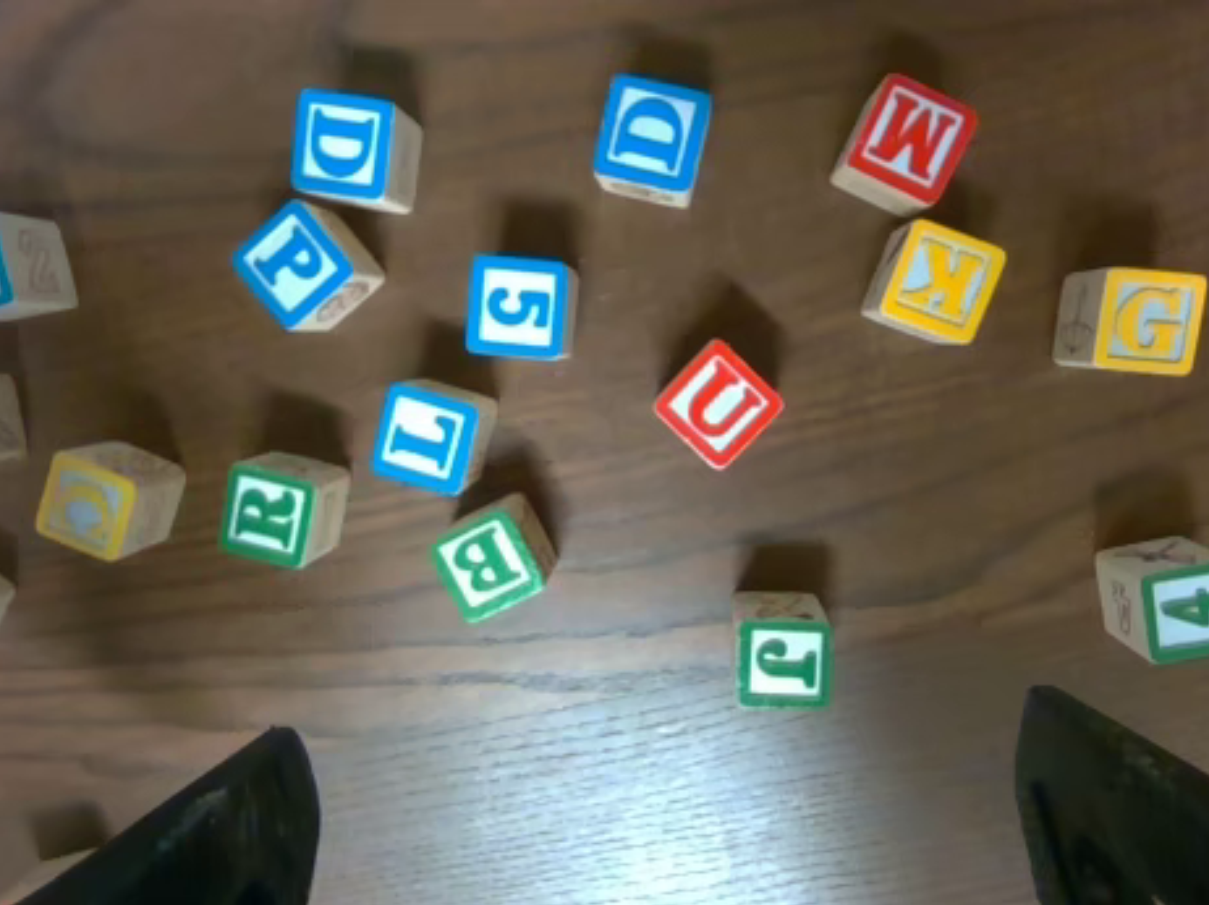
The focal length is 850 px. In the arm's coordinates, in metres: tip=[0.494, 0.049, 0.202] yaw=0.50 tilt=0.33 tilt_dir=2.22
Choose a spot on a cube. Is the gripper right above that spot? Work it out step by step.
Cube: at (655, 126)
Where the gripper would land: (671, 507)
Error right in the image ≈ -0.006 m
Error up in the image ≈ 0.121 m
Image right, in the arm's axes = (cos(yaw), sin(yaw)) = (cos(0.50), sin(0.50)) = (0.878, 0.479)
Image up, in the arm's axes = (-sin(yaw), cos(yaw)) = (-0.479, 0.878)
Move = error right · image right + error up · image up = -0.006 · (0.878, 0.479) + 0.121 · (-0.479, 0.878) = (-0.063, 0.103) m
Goal = tip + move = (0.494, 0.049) + (-0.063, 0.103) = (0.431, 0.152) m
Length of the move = √((-0.063)² + 0.103²) = 0.121 m
Lined up (within 0.02 m)? 0.121 ≥ 0.02, so no
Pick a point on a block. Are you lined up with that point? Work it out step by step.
Block: at (1173, 605)
Where the gripper would land: (671, 507)
Error right in the image ≈ 0.160 m
Error up in the image ≈ -0.025 m
Image right, in the arm's axes = (cos(yaw), sin(yaw)) = (cos(0.50), sin(0.50)) = (0.878, 0.479)
Image up, in the arm's axes = (-sin(yaw), cos(yaw)) = (-0.479, 0.878)
Move = error right · image right + error up · image up = 0.160 · (0.878, 0.479) + (-0.025) · (-0.479, 0.878) = (0.152, 0.055) m
Goal = tip + move = (0.494, 0.049) + (0.152, 0.055) = (0.646, 0.104) m
Length of the move = √(0.152² + 0.055²) = 0.162 m
Lined up (within 0.02 m)? 0.162 ≥ 0.02, so no
